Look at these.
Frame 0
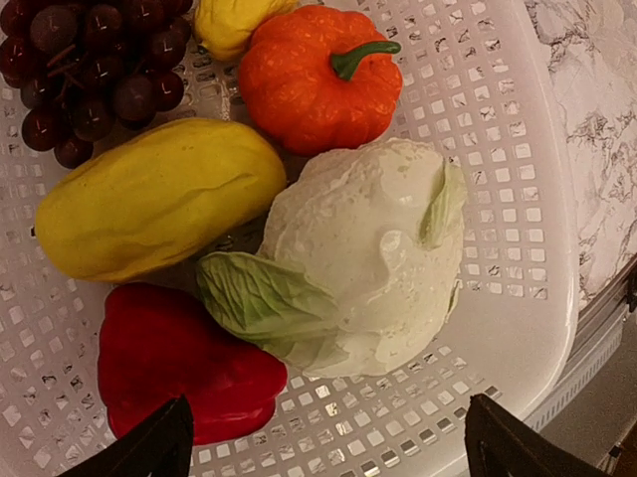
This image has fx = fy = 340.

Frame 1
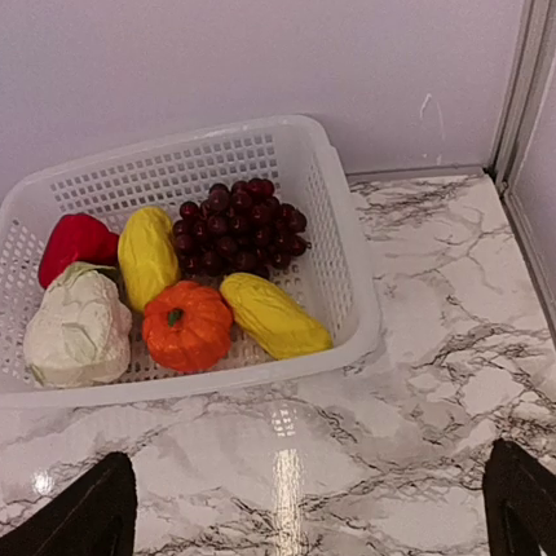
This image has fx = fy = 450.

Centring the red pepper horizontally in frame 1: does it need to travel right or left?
Right
